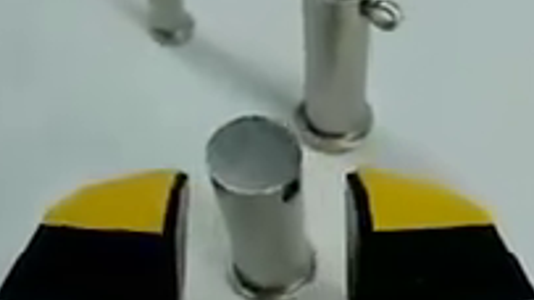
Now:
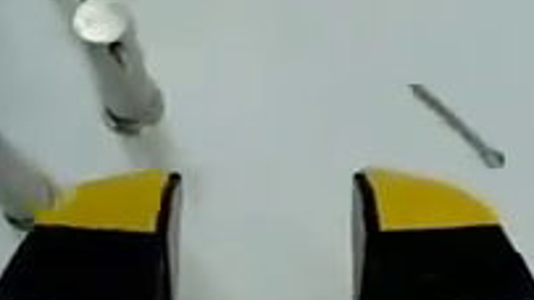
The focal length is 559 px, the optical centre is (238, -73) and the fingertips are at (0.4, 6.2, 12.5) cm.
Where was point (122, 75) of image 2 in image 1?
[334, 79]
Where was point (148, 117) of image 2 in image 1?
[360, 130]
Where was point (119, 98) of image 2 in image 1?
[332, 109]
